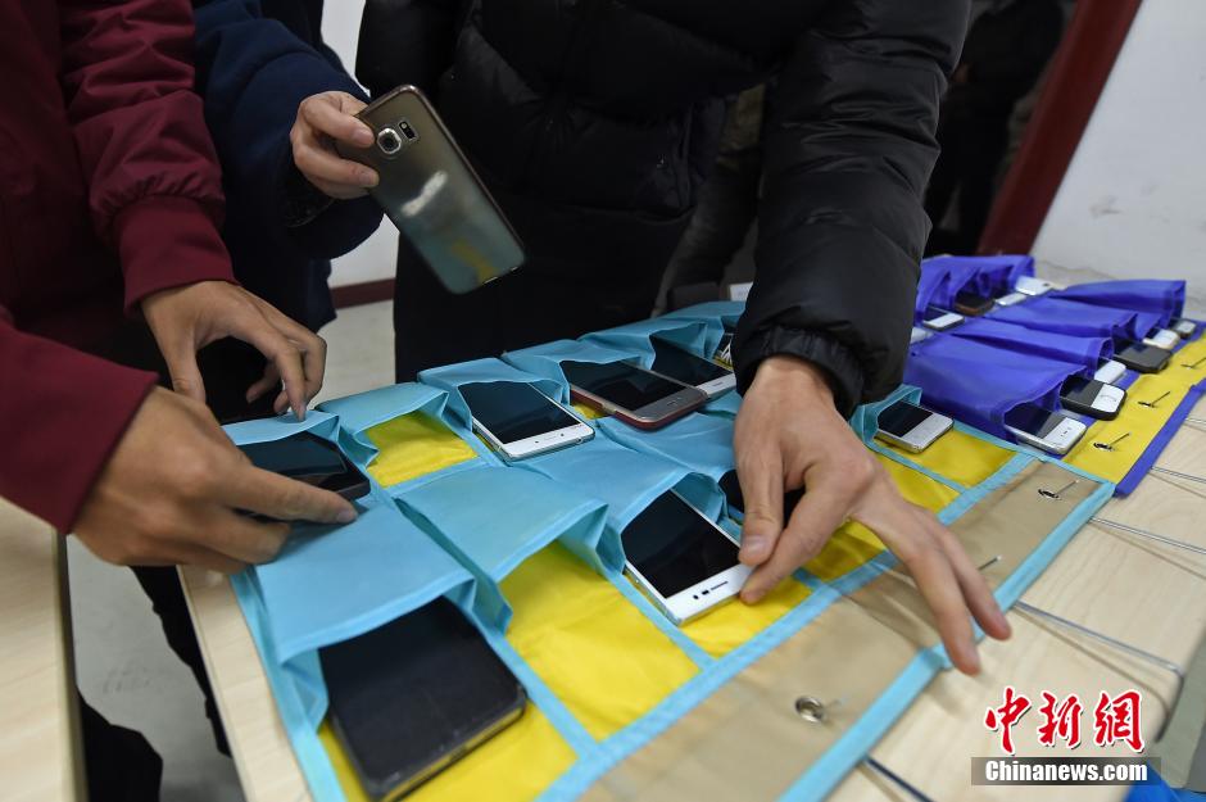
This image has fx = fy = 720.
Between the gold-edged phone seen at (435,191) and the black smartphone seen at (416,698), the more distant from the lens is the gold-edged phone.
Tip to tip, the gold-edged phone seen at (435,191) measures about 5.8in.
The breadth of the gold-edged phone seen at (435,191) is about 2.6in.
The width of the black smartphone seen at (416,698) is 3.2in.
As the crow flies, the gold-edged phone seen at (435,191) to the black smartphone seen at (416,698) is 12.9in.
